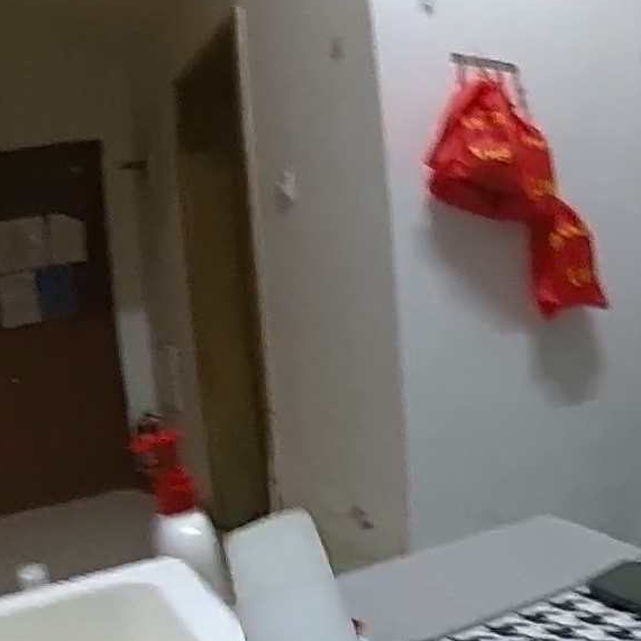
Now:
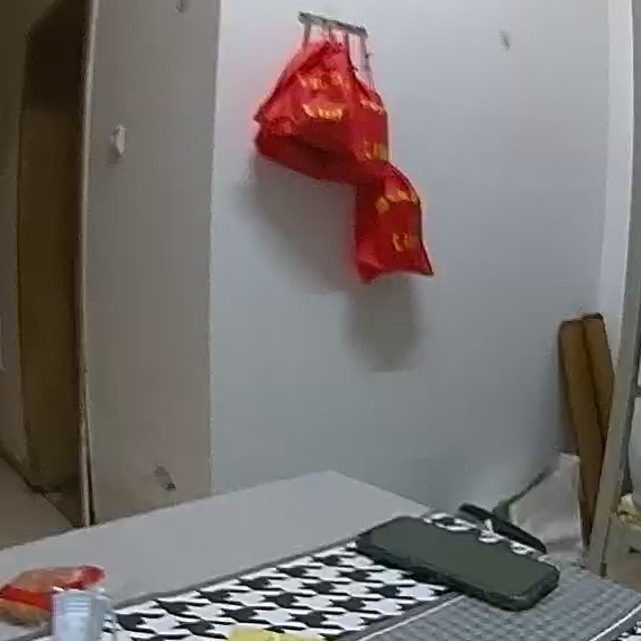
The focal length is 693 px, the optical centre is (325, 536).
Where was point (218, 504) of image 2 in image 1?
[450, 552]
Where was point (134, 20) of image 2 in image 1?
[286, 69]
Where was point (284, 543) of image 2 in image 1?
[519, 590]
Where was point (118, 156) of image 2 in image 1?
[289, 202]
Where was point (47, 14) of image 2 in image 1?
[192, 63]
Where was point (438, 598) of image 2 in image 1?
out of view
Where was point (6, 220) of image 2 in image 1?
[174, 267]
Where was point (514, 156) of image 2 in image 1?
out of view
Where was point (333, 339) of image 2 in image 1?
[519, 376]
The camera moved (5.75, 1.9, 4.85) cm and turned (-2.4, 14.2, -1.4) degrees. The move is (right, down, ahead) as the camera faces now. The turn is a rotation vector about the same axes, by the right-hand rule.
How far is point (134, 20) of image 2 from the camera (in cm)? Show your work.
Same point in image 1: (286, 69)
Lens distortion: too large to triangulate
Depth ≈ 143.7 cm
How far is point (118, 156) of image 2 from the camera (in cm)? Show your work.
Same point in image 1: (289, 202)
Lens distortion: too large to triangulate
Depth ≈ 163.2 cm
